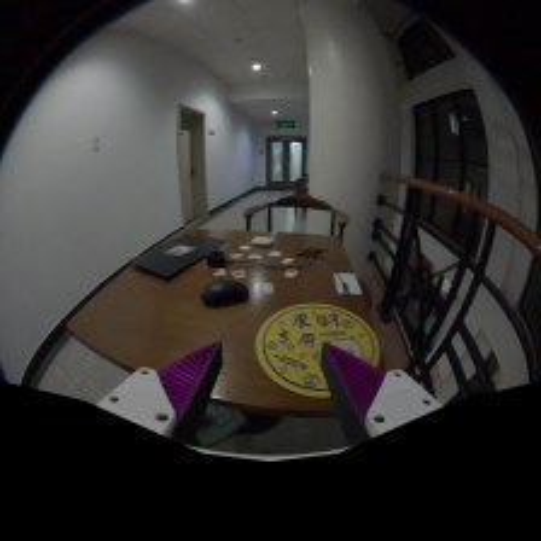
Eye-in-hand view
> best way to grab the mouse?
Close the jaws gently across its narrower sides and lift slowly, in case a cable is attached.
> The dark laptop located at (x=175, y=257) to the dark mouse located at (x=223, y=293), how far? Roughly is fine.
From the dark laptop located at (x=175, y=257) to the dark mouse located at (x=223, y=293) it is 0.3 m.
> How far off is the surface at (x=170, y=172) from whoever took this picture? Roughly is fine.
From where the picture was taken, the surface at (x=170, y=172) is about 2.5 m away.
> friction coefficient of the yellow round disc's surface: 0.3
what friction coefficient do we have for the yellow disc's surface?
It's listed as 0.3.
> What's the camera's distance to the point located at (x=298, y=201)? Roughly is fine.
The estimated depth of the point located at (x=298, y=201) from the camera is 1.5 m.
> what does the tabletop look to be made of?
It looks like wood or a wood-look laminate.
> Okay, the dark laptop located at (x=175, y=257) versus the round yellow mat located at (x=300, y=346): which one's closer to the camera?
Comparing how far the dark laptop located at (x=175, y=257) and the round yellow mat located at (x=300, y=346) are from the camera, the nearer is the round yellow mat.
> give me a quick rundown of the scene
A two-jaw gripper faces a table in a dim indoor hallway, with several items scattered across the tabletop. There's a white wall with a doorway on the left, a curved railing on the right, and a lit green sign above glass doors at the far end.
